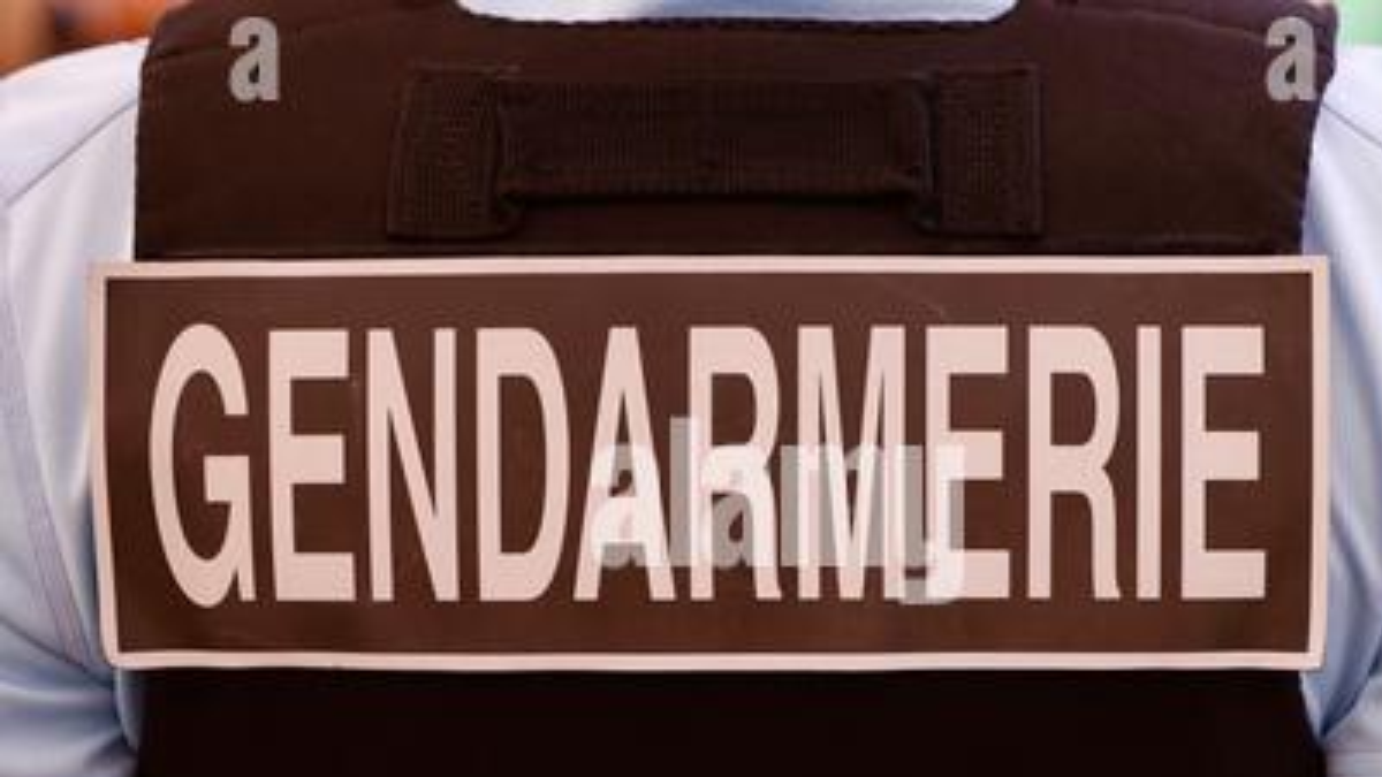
Distance from camera to the white patch border: does it exceed 130 centimetres? Write 1 for yes and 0 for no.
Answer: 0
Is the spot at [133, 429] less than 40 centimetres away from where the picture was taken? Write 1 for yes and 0 for no.
Answer: 0
Please report the distance between the lens and the spot at [786, 764]. Tell me briefly.
Answer: The spot at [786, 764] sits 88.6 centimetres from the camera.
Give the depth of the spot at [927, 177] relative to the camera. Tell me briefly.
Answer: The z-distance from the camera to the spot at [927, 177] is 85.9 centimetres.
Depth of the spot at [243, 312] from the viewer? Tell me briefly.
Answer: The spot at [243, 312] has a depth from the camera of 86.8 centimetres.
